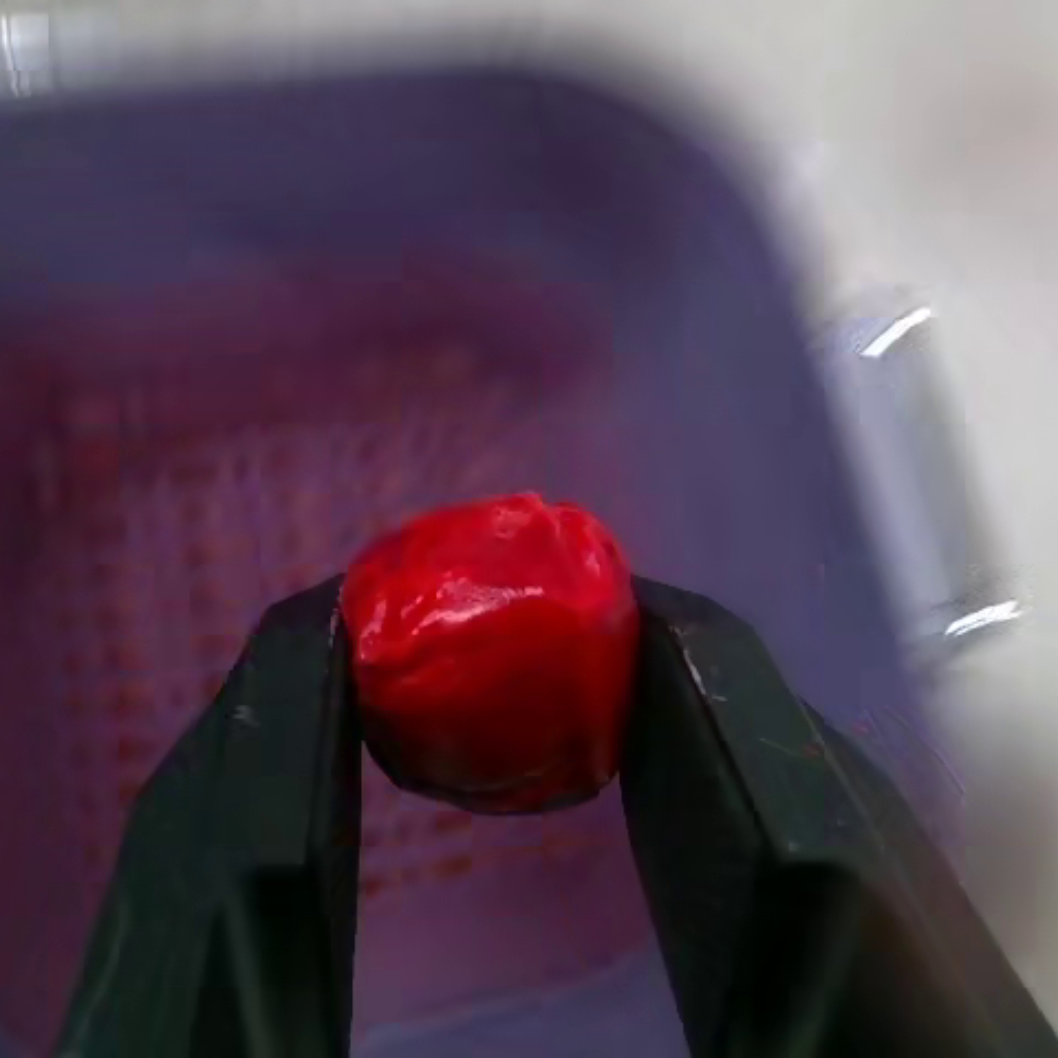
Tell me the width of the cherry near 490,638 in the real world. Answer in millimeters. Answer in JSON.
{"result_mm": 25}
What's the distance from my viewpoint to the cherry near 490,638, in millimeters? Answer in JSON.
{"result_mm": 72}
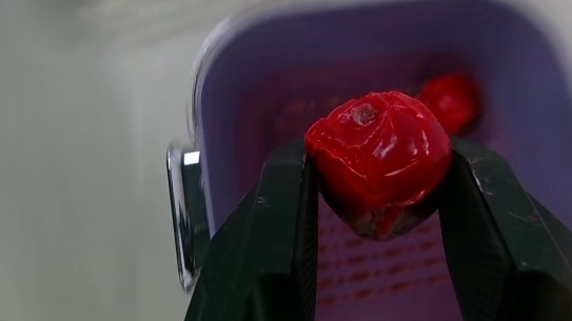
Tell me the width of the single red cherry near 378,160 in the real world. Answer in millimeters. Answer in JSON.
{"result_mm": 27}
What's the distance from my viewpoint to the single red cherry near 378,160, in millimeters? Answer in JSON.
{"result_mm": 75}
